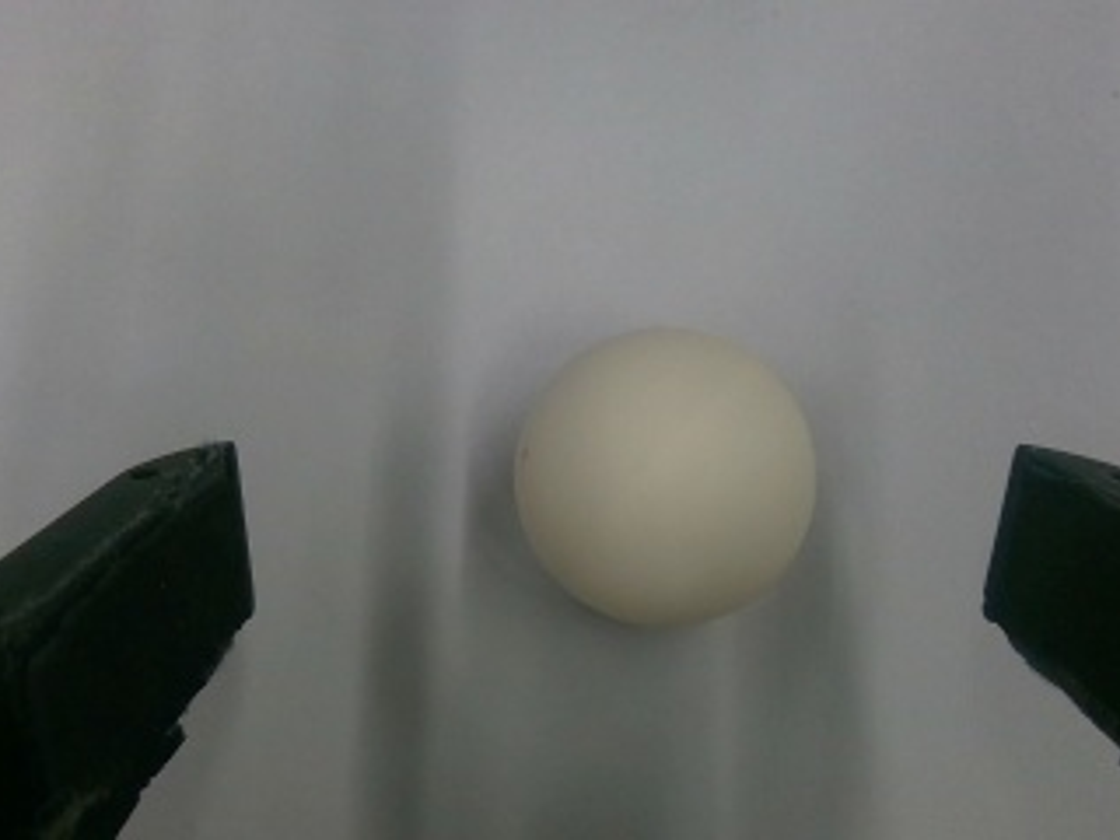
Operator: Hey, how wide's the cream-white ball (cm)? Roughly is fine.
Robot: 4
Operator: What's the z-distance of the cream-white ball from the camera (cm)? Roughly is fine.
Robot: 9
